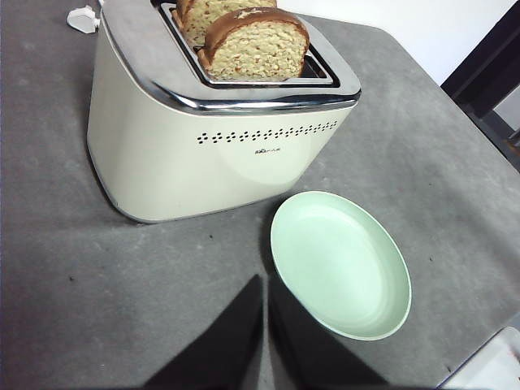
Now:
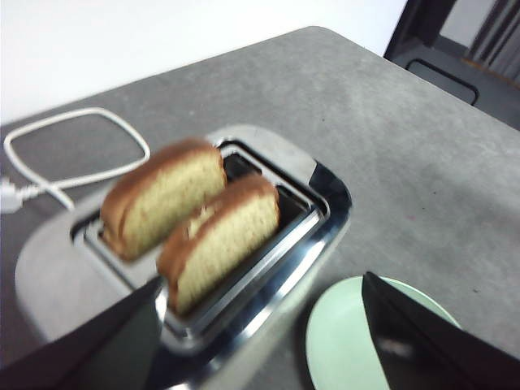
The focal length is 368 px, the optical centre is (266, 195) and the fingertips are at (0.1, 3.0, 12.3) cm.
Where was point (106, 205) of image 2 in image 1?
out of view
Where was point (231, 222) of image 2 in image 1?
[270, 31]
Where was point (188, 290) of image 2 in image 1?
[219, 65]
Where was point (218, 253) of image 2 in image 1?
[250, 50]
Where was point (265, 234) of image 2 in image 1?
[286, 75]
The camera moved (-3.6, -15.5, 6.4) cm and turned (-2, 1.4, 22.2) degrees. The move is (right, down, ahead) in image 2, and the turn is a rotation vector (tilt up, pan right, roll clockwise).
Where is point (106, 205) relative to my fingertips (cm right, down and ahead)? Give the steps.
In image 1: out of view, so can't triangulate
Estimated depth ≈ 24.0 cm
Right of the camera = (x − centre x) × depth / focal length = (106 − 266) × 24.0 / 368 = -10.4 cm
Down from the camera = (y − centre y) × depth / focal length = (205 − 195) × 24.0 / 368 = 0.7 cm
Offset = (right, down, depth) − fingertips = (-10.4, 0.7, 24.0) − (0.1, 3.0, 12.3) = (-10.5, -2.3, 11.7) cm
Between the fingers? no
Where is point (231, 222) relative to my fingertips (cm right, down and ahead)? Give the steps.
In image 1: (270, 31)
Lens distortion: small
With the camera's turn undone = (270, 31) rotated by (2, -1.4, -22.2) degrees = (195, 28)
Shift in y = 28 − 222 = -194 px
Pixels from centre = 28 − 195 = -167 px
Depth = (focal length × move down − pixels from centre × move ahead) / shift = (368 × (-15.5) − (-167) × 6.4) / (-194) = (-5704 − (-1068.8)) / (-194) = -4635.2 / (-194) = 23.9 cm
Right of the camera = (x − centre x) × depth / focal length = (231 − 266) × 23.9 / 368 = -2.3 cm
Down from the camera = (y − centre y) × depth / focal length = (222 − 195) × 23.9 / 368 = 1.8 cm
Offset = (right, down, depth) − fingertips = (-2.3, 1.8, 23.9) − (0.1, 3.0, 12.3) = (-2.4, -1.2, 11.6) cm
Between the fingers? no
